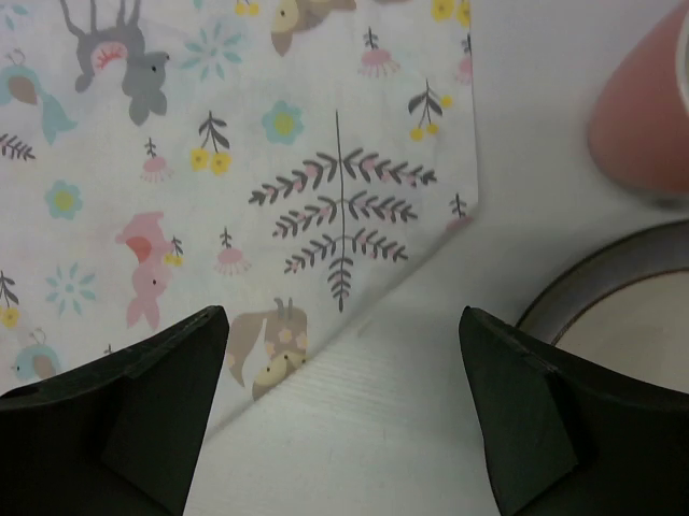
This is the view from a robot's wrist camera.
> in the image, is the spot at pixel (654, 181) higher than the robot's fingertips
Yes.
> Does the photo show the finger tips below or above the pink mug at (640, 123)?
In the photo, the finger tips are below the pink mug at (640, 123).
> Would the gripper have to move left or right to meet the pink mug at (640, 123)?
Horizontally, the pink mug at (640, 123) is offset from the gripper to the right.
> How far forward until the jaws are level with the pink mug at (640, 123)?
Measured along the approach axis, the fingertips are short of the pink mug at (640, 123) by 6.9 cm.
